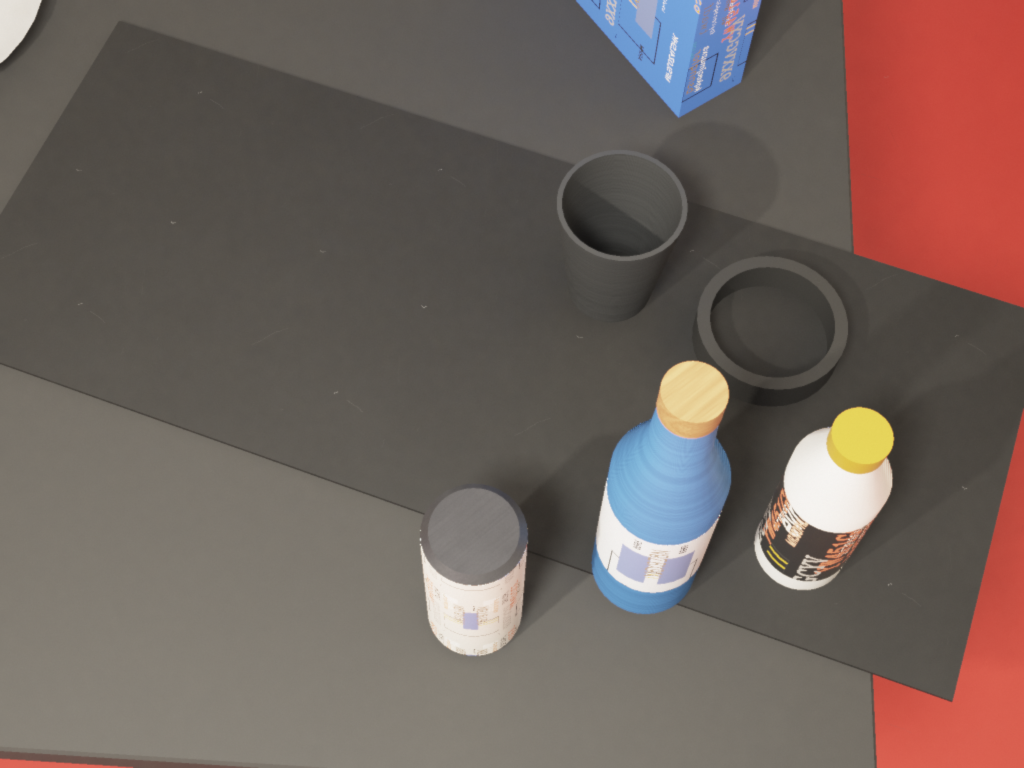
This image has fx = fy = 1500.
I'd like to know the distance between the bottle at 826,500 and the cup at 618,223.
~253 millimeters

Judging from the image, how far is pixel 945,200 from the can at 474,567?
~1151 millimeters

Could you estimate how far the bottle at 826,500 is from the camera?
~756 millimeters

